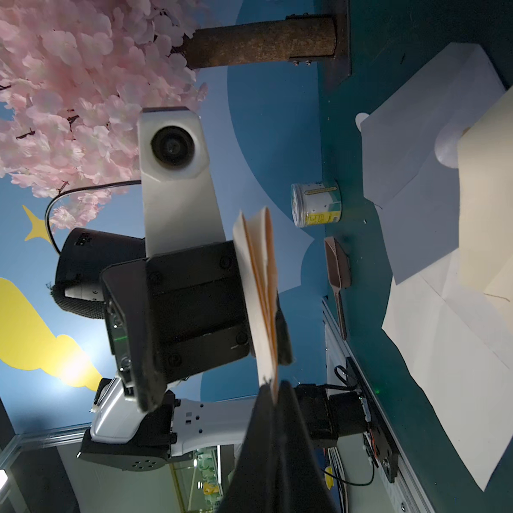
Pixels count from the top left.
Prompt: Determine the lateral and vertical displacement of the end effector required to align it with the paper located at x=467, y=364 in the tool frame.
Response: Right 172 millimeters; down 117 millimeters.

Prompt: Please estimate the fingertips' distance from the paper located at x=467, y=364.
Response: Roughly 240 millimeters.

